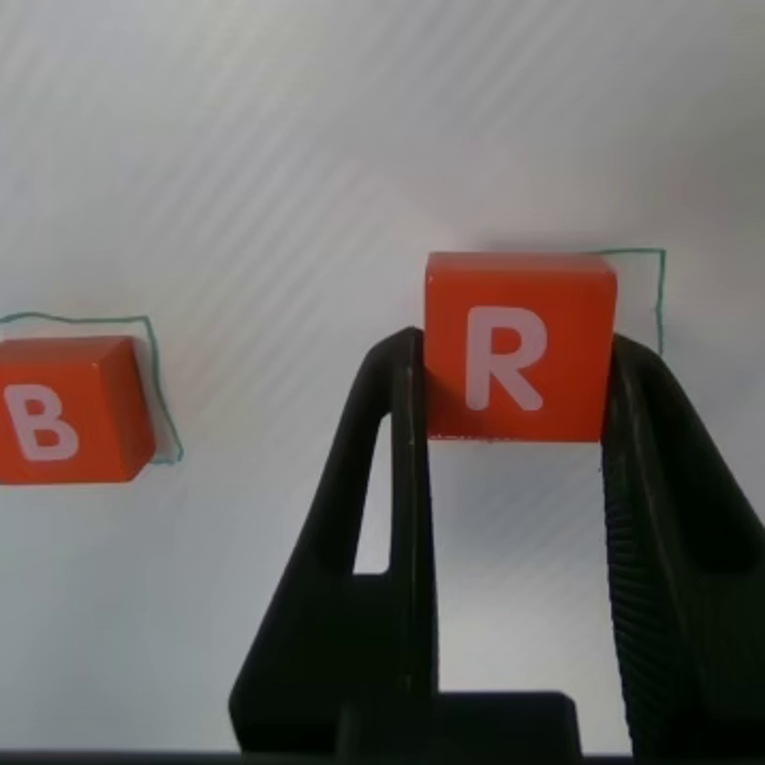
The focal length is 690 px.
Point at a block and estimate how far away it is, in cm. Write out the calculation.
Position in the image: (516, 306)
Opposite edges: (426, 343), (609, 349)
Size in the image = sqrt((609 - 426)^2 + (349 - 343)^2) = 183 px
Actual size ≈ 3.0 cm
Depth = focal length * actual size / size in the image = 690 * 3.0 / 183 = 11.3 cm
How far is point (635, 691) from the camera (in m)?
0.088
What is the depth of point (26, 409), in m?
0.142
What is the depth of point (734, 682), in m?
0.066
